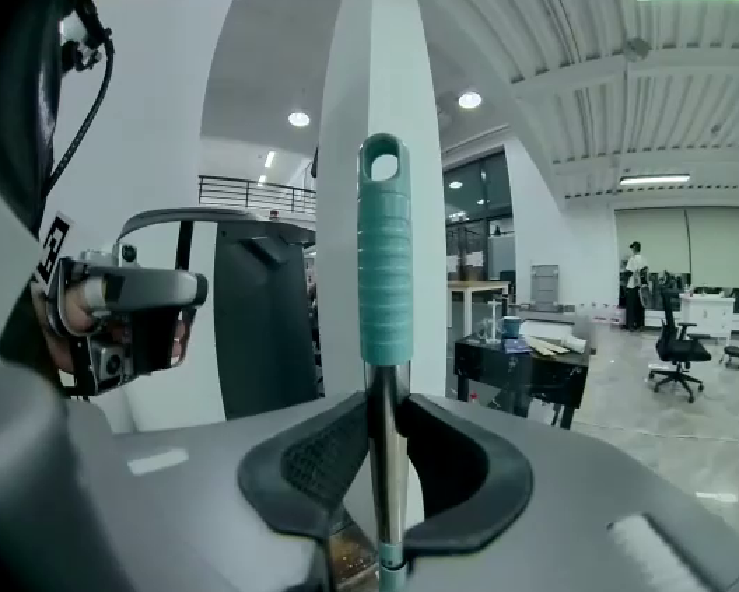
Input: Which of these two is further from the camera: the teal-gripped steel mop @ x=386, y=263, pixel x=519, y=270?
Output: pixel x=519, y=270
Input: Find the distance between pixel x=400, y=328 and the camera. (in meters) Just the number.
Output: 0.096
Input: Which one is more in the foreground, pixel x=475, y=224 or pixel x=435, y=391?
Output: pixel x=435, y=391
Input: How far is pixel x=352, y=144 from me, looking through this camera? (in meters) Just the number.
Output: 0.343
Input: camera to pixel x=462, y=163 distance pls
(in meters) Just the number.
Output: 5.581
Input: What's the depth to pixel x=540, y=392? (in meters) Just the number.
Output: 0.530
